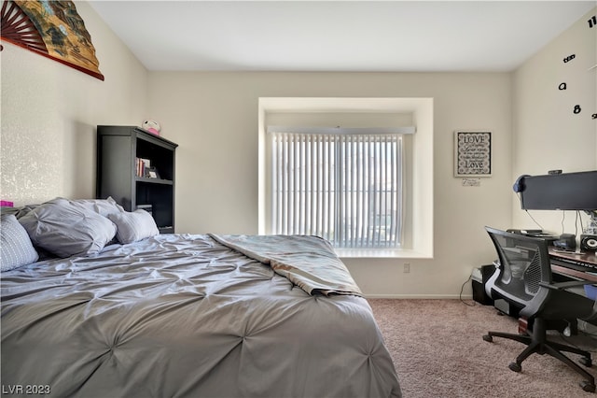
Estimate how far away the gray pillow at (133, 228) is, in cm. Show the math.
Endpoints: (116, 236), (155, 223)
Physical span ≈ 30.6 cm
Span in pixels = √((155 − 116)² + (236 − 223)²) = 41 px
Focal length ≈ 240 px
Distance = focal length × physical span ÷ span in pixels = 240 × 30.6 ÷ 41 = 179.1 cm
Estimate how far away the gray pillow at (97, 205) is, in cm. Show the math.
Endpoints: (69, 199), (124, 210)
Physical span ≈ 41.2 cm
Span in pixels = √((124 − 69)² + (210 − 199)²) = 56 px
Distance = focal length × physical span ÷ span in pixels = 240 × 41.2 ÷ 56 = 176.6 cm
